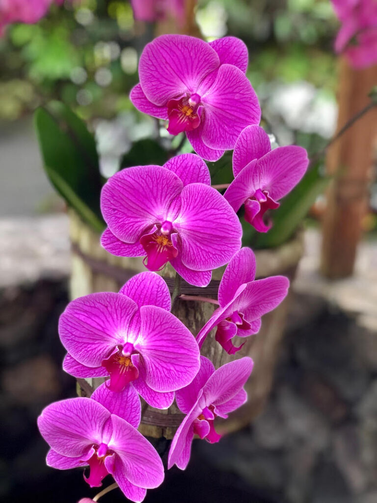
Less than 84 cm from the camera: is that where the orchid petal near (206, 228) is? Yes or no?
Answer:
Yes
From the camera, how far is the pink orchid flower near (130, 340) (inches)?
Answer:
The pink orchid flower near (130, 340) sits about 18.8 in away.
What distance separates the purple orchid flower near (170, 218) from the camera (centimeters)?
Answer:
Looks like 48.4 cm.
